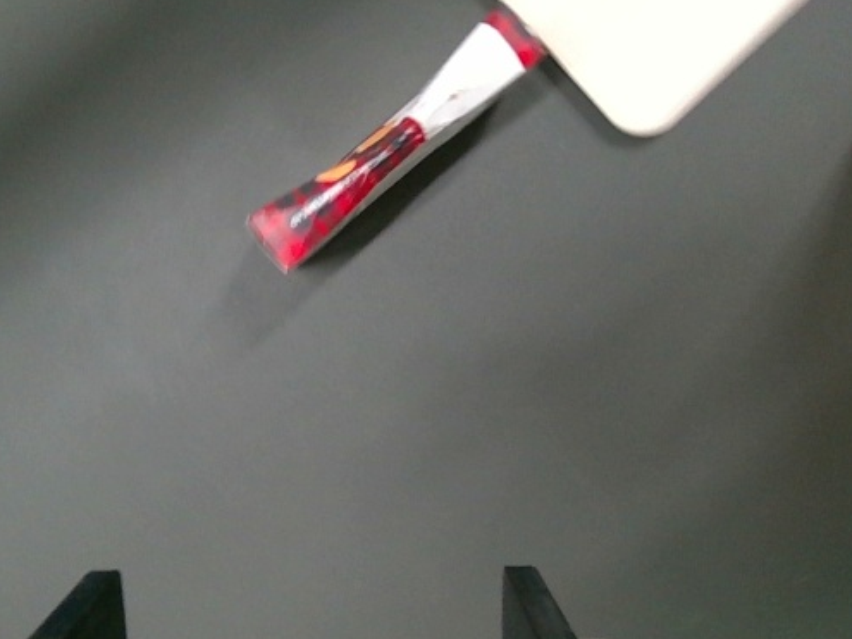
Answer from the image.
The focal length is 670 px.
Q: Give me the in-plane correction for aiming the gripper at the box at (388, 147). Give it in millimeters. Number only. Positive means right and down.
A: (32, -139)
Q: Quick check: fingertips to the box, along the approach axis, how far, in millimeters? Number only.
A: 263
